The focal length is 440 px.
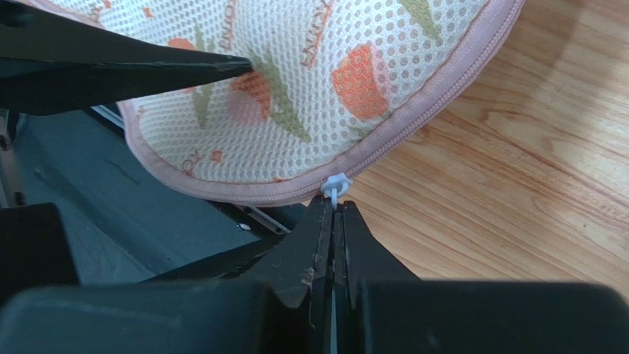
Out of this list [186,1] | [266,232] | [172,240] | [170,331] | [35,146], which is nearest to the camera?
[170,331]

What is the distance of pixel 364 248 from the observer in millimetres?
98

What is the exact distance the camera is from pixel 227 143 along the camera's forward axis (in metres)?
0.163

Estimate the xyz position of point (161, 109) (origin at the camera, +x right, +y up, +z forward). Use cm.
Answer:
(-6.4, 2.8, 18.6)

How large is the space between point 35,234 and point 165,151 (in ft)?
0.175

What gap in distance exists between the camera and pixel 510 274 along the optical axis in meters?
0.167

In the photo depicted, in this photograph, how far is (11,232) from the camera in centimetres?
12.9

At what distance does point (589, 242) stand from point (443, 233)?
5.3cm

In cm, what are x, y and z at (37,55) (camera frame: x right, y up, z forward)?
(-6.7, 3.0, 10.8)

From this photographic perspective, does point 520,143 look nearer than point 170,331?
No

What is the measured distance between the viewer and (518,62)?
153mm

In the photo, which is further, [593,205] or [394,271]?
[593,205]

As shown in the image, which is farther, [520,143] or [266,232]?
[266,232]

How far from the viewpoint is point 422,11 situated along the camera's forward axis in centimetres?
12.0

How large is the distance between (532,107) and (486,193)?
3.6 centimetres

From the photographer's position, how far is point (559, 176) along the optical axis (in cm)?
15.3

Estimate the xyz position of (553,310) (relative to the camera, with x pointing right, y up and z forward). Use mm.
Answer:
(18, -10, 32)

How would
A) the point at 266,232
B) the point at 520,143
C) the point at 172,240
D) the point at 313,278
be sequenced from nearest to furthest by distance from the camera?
the point at 313,278
the point at 520,143
the point at 266,232
the point at 172,240

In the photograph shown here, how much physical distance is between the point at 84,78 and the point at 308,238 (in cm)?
8.0

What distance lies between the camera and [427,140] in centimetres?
17.6

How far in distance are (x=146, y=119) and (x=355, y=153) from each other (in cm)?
10.0

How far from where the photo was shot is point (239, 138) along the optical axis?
161mm
